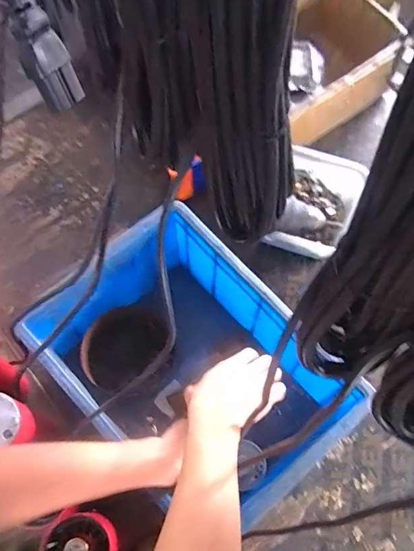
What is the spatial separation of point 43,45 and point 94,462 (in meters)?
0.31

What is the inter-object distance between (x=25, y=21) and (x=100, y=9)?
0.14 m

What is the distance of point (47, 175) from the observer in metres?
0.84

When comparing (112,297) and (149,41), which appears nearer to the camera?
(149,41)

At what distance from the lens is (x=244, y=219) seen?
324mm

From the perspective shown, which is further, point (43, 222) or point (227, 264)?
point (43, 222)

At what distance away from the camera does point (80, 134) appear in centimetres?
89.9

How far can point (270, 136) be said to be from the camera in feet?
0.82

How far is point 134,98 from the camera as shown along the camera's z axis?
36.3cm

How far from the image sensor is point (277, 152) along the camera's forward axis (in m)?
0.26

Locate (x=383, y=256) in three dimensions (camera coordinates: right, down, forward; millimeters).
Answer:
(79, -3, 185)

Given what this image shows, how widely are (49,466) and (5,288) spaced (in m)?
0.48

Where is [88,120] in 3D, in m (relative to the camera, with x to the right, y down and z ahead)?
(-0.238, -0.273, 0.900)

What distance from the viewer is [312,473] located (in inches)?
21.17

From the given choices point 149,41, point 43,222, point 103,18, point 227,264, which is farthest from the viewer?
point 43,222

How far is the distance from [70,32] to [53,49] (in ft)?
0.99

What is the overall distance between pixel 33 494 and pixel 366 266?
12.26 inches

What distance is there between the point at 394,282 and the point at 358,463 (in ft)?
1.56

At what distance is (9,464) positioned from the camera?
0.29 m

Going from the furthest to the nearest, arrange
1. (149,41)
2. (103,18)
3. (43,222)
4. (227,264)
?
(43,222), (227,264), (103,18), (149,41)

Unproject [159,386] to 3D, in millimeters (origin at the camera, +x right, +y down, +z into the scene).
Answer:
(-72, 179, 563)

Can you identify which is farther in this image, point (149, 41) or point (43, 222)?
point (43, 222)

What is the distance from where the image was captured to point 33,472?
30.1 centimetres
